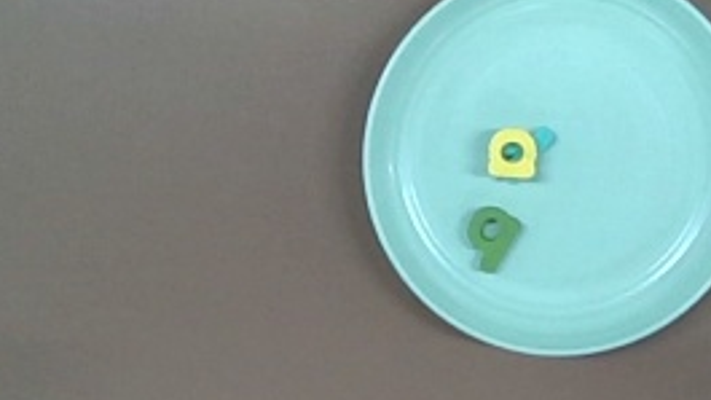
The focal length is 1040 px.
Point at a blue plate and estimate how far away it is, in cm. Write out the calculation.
Location: (588, 52)
Endpoints: (421, 298), (702, 17)
Size in pixels = sqrt((702 - 421)^2 + (298 - 17)^2) = 397 px
Actual size ≈ 19.9 cm
Distance = focal length * actual size / size in pixels = 1040 * 19.9 / 397 = 52.1 cm
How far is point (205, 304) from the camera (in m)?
0.56
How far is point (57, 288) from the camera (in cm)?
56.3
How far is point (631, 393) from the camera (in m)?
0.56
